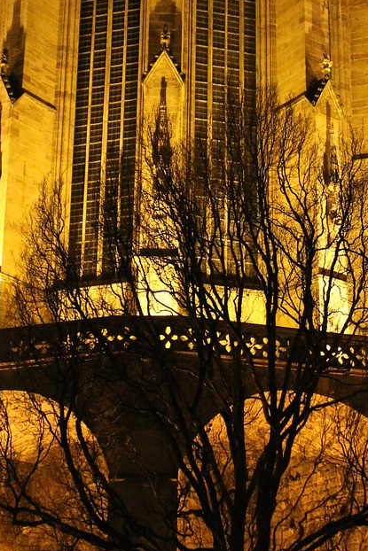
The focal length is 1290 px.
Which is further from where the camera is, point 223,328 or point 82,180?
point 82,180

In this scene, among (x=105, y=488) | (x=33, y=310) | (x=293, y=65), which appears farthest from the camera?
(x=293, y=65)

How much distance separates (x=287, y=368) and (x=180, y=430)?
1550 millimetres

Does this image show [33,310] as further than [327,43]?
No

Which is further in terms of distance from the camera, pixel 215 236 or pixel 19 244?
pixel 19 244

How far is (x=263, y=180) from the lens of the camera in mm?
17644

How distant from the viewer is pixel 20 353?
2034cm

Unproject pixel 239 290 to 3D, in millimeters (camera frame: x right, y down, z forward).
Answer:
(712, 186, 16394)

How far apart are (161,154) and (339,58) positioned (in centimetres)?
1039

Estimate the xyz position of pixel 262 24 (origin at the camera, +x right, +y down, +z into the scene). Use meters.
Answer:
(1.70, -5.44, 27.75)

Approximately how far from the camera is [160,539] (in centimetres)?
1718

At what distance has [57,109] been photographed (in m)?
27.1

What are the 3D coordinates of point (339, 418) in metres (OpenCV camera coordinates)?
(2.22, 2.05, 18.37)

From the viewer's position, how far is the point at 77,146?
26995 mm

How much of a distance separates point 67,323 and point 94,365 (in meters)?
0.71

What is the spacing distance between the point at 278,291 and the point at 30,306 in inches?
268

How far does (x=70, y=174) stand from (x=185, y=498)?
10590 mm

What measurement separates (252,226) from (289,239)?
5054mm

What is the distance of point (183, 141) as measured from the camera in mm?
22302

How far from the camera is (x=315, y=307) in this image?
17.0 m

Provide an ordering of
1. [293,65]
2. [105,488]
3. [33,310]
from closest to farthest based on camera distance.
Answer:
[105,488] < [33,310] < [293,65]

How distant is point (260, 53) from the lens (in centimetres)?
2754

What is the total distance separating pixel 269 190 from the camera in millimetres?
21459
